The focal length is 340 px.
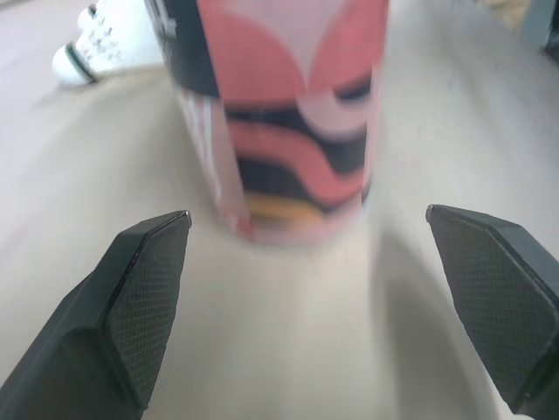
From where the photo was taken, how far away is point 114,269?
6.5 cm

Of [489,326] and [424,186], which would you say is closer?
[489,326]

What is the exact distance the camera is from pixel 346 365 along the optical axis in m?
0.092

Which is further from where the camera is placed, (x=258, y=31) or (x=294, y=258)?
(x=294, y=258)

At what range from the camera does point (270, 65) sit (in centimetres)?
7.5

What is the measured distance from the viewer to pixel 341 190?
0.104 meters

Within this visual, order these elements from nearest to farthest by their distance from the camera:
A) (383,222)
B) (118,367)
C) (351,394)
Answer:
(118,367) < (351,394) < (383,222)

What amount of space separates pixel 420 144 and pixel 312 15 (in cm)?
9.8

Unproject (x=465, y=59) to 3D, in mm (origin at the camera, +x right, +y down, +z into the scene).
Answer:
(105, -86, 195)

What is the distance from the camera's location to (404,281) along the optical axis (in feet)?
0.346

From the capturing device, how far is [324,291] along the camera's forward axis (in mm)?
107

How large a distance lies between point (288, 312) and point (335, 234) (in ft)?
0.104

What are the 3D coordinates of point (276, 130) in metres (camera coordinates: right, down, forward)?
(-0.001, -0.019, 0.085)

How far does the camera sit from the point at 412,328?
9.6 cm

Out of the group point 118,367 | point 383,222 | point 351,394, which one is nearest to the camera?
point 118,367

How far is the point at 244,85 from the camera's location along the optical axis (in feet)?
0.259

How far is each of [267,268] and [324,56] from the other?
0.223 ft

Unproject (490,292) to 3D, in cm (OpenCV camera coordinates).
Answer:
(4.4, 1.8, 7.1)

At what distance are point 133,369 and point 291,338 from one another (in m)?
0.047

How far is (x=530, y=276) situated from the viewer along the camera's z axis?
0.061m

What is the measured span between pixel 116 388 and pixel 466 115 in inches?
6.70

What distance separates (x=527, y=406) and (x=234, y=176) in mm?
83

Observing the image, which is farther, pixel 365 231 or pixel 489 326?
pixel 365 231
